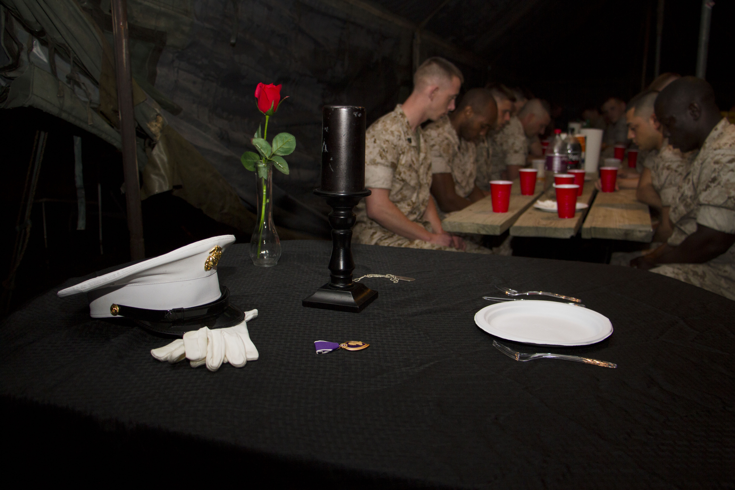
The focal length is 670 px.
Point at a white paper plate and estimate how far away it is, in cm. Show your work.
Position in the image: (544, 323)
Edge pixels: (475, 317), (611, 328)
Span in the image = sqrt((611 - 475)^2 + (328 - 317)^2) = 136 px
Actual span: about 23.1 cm
Distance = focal length * actual span / span in the image = 670 * 23.1 / 136 = 113.8 cm
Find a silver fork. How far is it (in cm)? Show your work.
Position in the image: (550, 355)
Edge pixels: (492, 344), (616, 365)
Span in the image = sqrt((616 - 492)^2 + (365 - 344)^2) = 126 px
Actual span: about 18.8 cm
Distance = focal length * actual span / span in the image = 670 * 18.8 / 126 = 100.0 cm
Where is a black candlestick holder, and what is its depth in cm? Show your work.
Position in the image: (341, 259)
Edge pixels: (341, 311), (342, 193)
Span in the image = sqrt((342 - 341)^2 + (311 - 193)^2) = 118 px
Actual span: about 21.1 cm
Distance = focal length * actual span / span in the image = 670 * 21.1 / 118 = 119.8 cm
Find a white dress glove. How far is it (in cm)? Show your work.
Position in the image: (212, 347)
Edge pixels: (153, 355), (252, 341)
Span in the image = sqrt((252 - 153)^2 + (355 - 341)^2) = 100 px
Actual span: about 14.6 cm
Distance = focal length * actual span / span in the image = 670 * 14.6 / 100 = 97.8 cm
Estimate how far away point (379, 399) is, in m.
0.892
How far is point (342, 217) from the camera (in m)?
1.199
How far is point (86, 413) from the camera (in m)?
0.870
